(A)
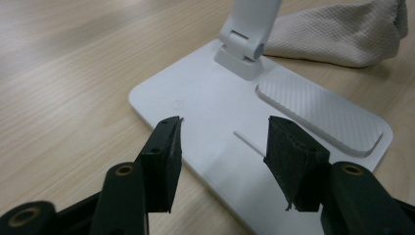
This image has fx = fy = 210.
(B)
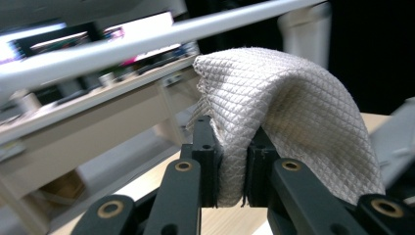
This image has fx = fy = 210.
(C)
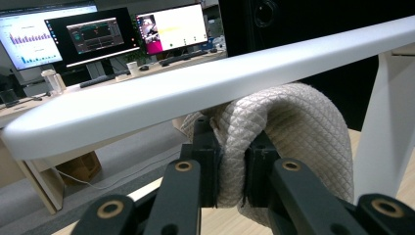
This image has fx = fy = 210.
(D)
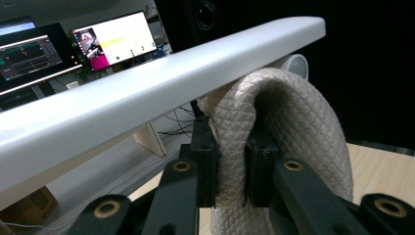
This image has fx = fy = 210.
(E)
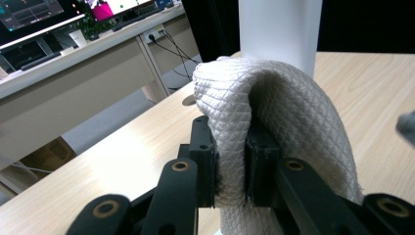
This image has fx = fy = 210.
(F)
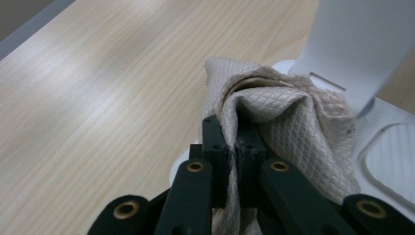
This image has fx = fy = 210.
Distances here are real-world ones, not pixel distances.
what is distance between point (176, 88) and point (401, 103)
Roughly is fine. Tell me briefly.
About 16 centimetres.
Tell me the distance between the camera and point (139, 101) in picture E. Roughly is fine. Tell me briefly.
About 235 centimetres.
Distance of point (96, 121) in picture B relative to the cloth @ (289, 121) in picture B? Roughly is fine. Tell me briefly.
roughly 165 centimetres
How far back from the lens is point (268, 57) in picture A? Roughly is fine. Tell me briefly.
Roughly 23 centimetres from the viewpoint.
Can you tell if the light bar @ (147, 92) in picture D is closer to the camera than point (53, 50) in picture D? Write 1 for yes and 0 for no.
1
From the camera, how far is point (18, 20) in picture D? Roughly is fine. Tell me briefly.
Close to 369 centimetres.
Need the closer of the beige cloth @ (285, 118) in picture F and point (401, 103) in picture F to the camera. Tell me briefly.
That's the beige cloth @ (285, 118) in picture F.
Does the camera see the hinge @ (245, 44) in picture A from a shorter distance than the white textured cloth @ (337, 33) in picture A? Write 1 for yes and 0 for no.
1
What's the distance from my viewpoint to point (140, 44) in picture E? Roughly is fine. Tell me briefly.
Somewhere near 156 centimetres.
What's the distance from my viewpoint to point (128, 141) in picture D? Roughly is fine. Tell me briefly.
Roughly 242 centimetres from the viewpoint.
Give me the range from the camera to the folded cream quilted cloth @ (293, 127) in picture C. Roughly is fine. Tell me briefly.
About 9 centimetres from the camera.
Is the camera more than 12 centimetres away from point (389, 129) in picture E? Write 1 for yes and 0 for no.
1
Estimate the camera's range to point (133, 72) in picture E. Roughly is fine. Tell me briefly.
Somewhere near 160 centimetres.
